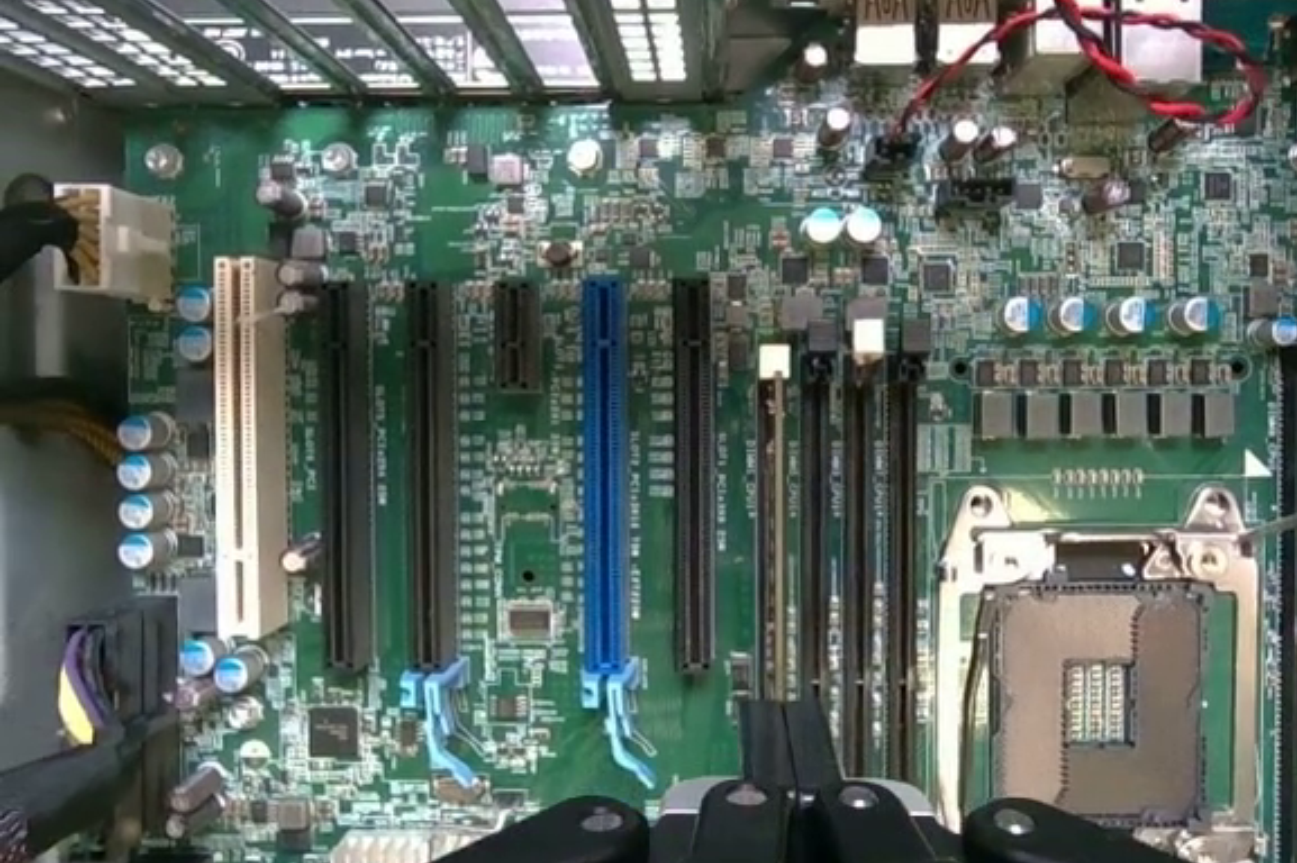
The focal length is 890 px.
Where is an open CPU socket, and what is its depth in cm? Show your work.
Pixel: (1102, 691)
Edge pixels: (936, 679), (1259, 682)
Size in pixels = sqrt((1259 - 936)^2 + (682 - 679)^2) = 323 px
True size ≈ 7.8 cm
Depth = focal length * true size / size in pixels = 890 * 7.8 / 323 = 21.5 cm
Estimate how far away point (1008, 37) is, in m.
0.193
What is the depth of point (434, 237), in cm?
21.0
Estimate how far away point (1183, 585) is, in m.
0.208
